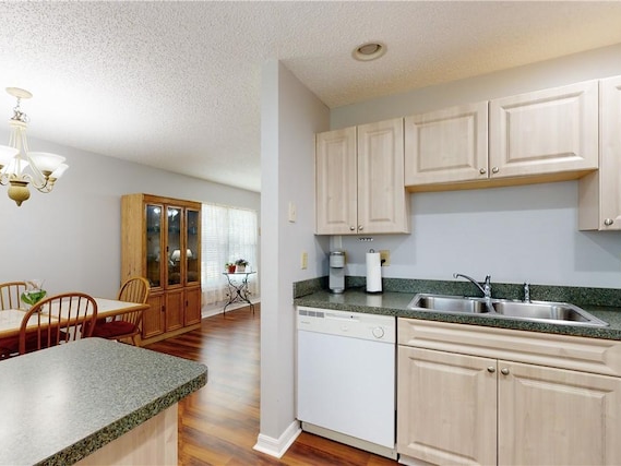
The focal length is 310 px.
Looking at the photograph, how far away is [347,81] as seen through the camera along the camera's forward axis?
215 centimetres

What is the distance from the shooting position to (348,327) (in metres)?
1.84

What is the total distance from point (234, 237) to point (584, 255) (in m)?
5.14

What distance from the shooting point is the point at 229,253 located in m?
5.85

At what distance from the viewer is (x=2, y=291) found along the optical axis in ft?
9.34

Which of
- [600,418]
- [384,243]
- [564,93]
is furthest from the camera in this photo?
[384,243]

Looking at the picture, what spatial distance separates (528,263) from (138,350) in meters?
2.20

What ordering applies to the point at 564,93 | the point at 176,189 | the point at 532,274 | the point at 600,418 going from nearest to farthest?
the point at 600,418
the point at 564,93
the point at 532,274
the point at 176,189

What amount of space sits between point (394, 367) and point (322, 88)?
1906 millimetres

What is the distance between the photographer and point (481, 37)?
1725mm

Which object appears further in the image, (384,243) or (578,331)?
(384,243)

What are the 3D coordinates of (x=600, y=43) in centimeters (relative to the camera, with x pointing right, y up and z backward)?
(165, 108, -180)

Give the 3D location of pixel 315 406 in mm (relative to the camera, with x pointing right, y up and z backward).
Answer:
(31, -1085, -1935)

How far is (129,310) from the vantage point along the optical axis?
2.57 m

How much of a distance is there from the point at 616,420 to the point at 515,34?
191 centimetres

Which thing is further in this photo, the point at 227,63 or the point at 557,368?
the point at 227,63

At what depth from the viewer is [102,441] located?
544 millimetres

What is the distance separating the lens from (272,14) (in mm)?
1502

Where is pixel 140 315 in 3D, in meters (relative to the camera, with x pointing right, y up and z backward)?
(-1.60, -0.78, -2.86)

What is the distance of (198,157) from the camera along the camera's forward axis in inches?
157

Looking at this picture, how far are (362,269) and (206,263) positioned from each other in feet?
12.0

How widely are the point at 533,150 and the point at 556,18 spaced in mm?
642

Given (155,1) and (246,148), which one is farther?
(246,148)
